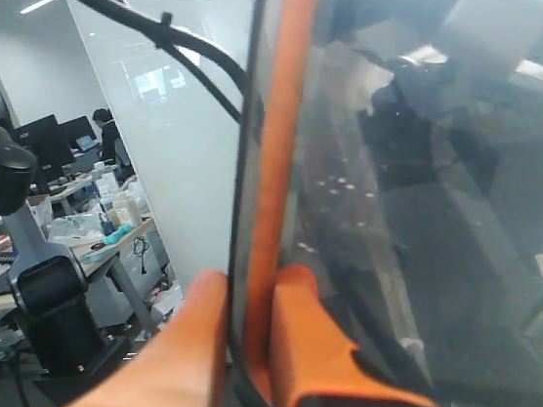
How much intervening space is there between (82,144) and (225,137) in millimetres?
1967

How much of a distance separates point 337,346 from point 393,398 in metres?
0.016

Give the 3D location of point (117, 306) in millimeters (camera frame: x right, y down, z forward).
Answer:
(-708, 475, 2230)

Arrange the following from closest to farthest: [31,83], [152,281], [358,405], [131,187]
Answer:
[358,405] → [131,187] → [152,281] → [31,83]

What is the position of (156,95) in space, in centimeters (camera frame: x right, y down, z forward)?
(-36.3, -34.3, 149.5)

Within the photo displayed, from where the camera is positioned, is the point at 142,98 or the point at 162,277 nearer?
the point at 142,98

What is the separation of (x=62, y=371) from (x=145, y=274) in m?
1.452

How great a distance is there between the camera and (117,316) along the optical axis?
2265 millimetres

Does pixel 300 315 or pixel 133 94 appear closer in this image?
pixel 300 315

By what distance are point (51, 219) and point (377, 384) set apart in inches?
75.98

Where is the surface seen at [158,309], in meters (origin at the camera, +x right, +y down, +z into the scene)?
(-0.513, 0.482, 2.204)

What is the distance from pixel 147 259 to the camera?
2.092 meters

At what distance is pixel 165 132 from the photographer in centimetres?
153.5

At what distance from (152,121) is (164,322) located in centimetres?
96.5

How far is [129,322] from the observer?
91.84 inches

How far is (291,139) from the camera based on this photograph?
0.309ft

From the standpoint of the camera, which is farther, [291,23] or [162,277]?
[162,277]

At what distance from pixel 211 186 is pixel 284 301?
1.506m

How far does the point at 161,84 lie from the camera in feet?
4.874

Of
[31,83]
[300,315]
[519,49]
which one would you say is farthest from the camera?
[31,83]

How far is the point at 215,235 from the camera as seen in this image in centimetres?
164.7

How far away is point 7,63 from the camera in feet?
9.894

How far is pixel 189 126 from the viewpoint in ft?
5.022
